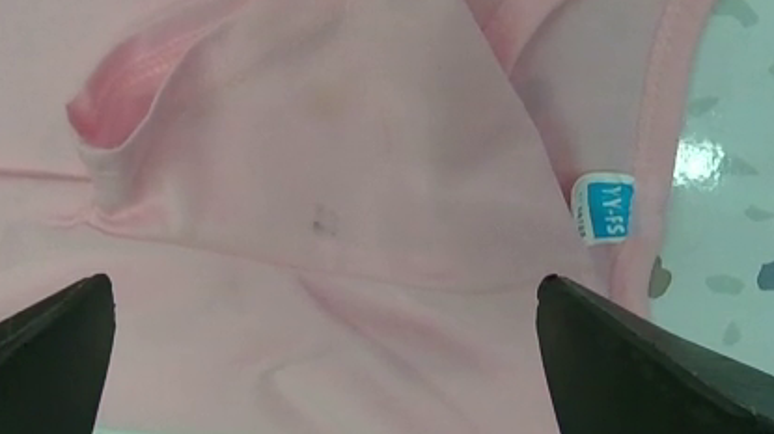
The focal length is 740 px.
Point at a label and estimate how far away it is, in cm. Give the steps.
Position in the image: (603, 196)
Opposite edges: (602, 174), (602, 243)
Span in the image = 243 - 174 = 69 px
True span ≈ 2.3 cm
Distance = focal length × true span / span in the image = 740 × 2.3 / 69 = 24.7 cm
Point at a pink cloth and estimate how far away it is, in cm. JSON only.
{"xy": [338, 144], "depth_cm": 25.3}
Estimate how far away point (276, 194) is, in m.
0.264
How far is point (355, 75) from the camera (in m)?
0.243
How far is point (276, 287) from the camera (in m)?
0.277
